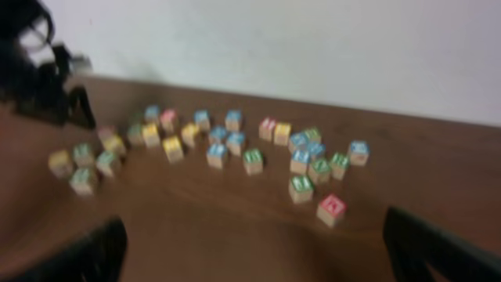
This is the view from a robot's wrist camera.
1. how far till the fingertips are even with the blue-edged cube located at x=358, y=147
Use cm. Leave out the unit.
35.6
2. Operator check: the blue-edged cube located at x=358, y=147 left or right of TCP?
right
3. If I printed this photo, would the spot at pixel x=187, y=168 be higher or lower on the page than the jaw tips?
higher
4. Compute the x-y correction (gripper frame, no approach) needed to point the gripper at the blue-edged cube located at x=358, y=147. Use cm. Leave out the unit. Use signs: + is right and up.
20.5, -14.0
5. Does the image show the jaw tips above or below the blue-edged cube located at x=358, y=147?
below
